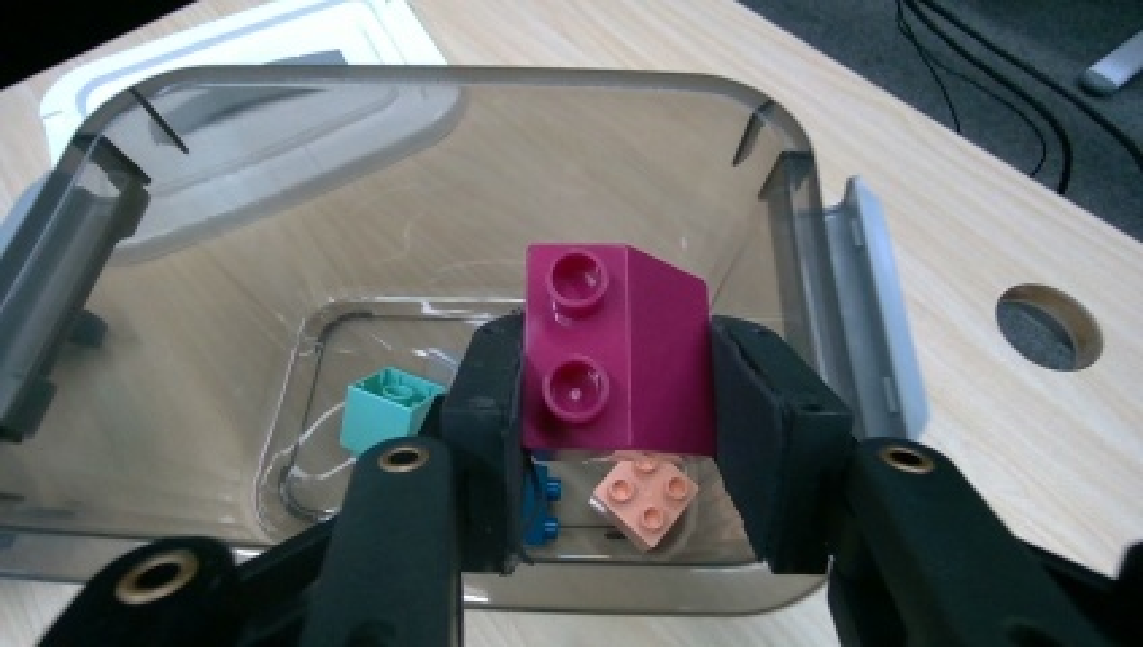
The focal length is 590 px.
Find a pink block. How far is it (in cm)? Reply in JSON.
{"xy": [615, 308], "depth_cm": 9.1}
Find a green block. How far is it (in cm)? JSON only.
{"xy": [392, 397], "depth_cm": 25.3}
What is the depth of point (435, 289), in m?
0.310
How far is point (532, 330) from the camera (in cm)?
9.3
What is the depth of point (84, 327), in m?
0.191
